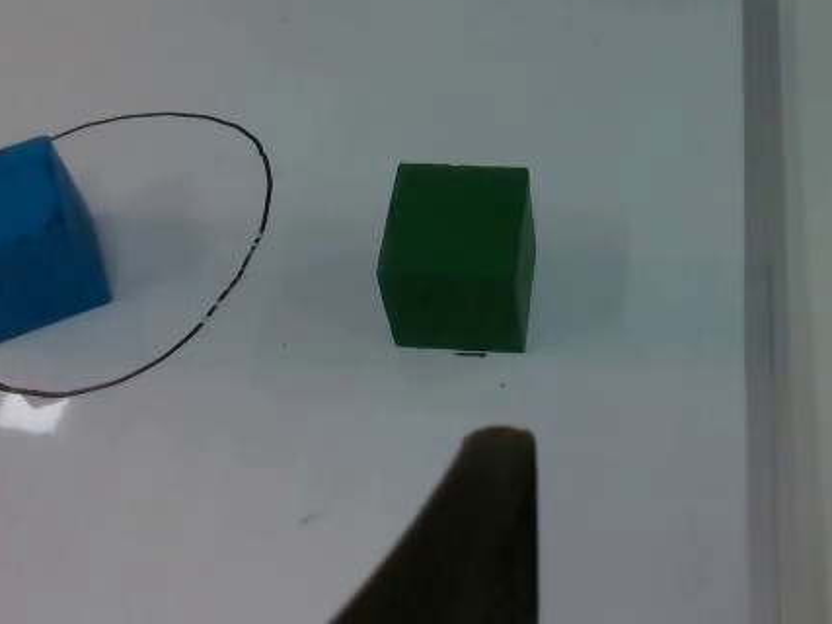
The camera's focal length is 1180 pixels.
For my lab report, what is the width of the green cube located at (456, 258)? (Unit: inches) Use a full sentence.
The estimated width of the green cube located at (456, 258) is 2.2 inches.
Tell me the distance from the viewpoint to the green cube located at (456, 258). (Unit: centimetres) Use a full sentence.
Relative to the camera, the green cube located at (456, 258) sits at a depth of 39.8 centimetres.
